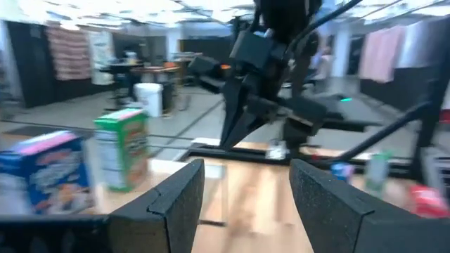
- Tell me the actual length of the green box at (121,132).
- approximately 5.1 in
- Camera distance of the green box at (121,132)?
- approximately 13.4 in
